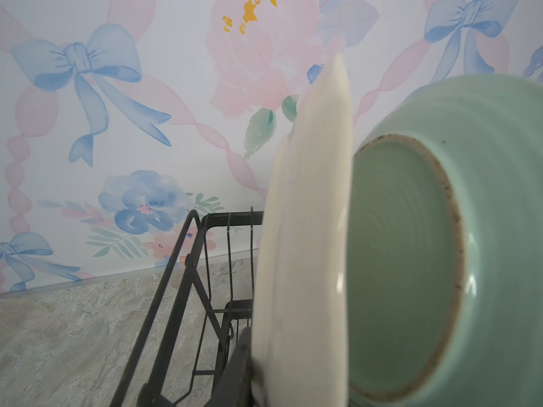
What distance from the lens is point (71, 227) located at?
1.446ft

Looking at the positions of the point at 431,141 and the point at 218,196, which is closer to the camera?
the point at 431,141

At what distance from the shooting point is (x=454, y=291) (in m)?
0.075

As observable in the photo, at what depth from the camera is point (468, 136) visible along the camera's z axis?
86 millimetres

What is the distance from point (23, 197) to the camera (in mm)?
394

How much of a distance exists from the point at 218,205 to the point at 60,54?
0.291 metres

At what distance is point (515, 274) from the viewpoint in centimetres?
6.4

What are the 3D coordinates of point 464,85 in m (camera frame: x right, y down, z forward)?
(0.088, -0.050, 0.102)

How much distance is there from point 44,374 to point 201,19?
55.4 cm

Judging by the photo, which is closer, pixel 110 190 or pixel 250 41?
pixel 250 41

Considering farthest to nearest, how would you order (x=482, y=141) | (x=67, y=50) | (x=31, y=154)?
1. (x=31, y=154)
2. (x=67, y=50)
3. (x=482, y=141)

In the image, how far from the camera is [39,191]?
0.392 meters

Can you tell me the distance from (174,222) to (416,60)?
0.512 m

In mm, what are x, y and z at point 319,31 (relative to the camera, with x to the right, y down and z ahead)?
(69, -229, 328)

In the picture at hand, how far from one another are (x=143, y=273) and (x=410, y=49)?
636 mm

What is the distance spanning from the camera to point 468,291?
7.2 cm

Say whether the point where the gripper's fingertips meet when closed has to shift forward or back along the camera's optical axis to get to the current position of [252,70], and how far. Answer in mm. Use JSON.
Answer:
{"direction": "forward", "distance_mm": 249}

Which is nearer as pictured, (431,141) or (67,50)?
(431,141)

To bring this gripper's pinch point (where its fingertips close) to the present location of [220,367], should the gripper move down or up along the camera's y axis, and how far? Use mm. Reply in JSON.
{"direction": "down", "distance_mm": 150}

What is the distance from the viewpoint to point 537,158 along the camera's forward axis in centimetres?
6.7

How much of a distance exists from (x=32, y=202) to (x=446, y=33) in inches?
28.51

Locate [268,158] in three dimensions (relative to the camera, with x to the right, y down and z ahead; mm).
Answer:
(-5, -78, 426)

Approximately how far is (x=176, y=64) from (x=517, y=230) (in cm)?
37.9

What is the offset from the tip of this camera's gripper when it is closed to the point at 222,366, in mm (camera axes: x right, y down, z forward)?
(-67, 151, 208)

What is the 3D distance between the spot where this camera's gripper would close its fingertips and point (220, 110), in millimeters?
343

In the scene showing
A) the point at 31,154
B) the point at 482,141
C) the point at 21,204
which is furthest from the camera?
the point at 21,204

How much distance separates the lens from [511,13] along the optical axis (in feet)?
1.138
